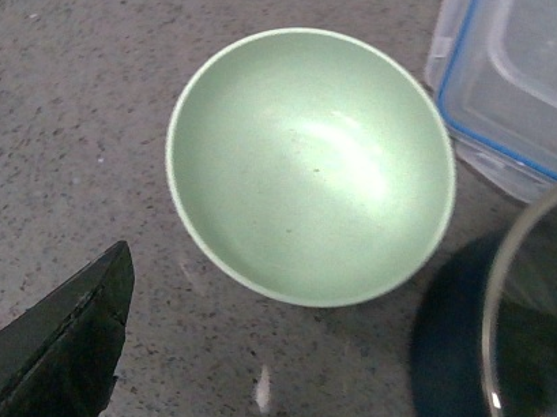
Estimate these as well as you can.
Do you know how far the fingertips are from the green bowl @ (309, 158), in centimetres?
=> 20.7 centimetres.
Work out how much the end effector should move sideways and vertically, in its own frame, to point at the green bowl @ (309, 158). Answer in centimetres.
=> Left by 0.5 centimetres and down by 9.6 centimetres.
